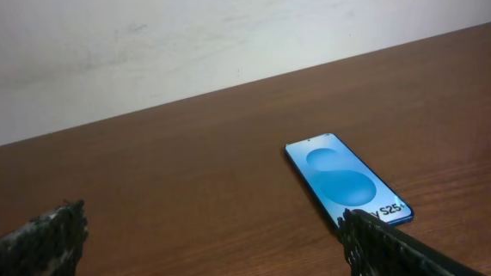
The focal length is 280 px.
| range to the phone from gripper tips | 10.3 inches. |
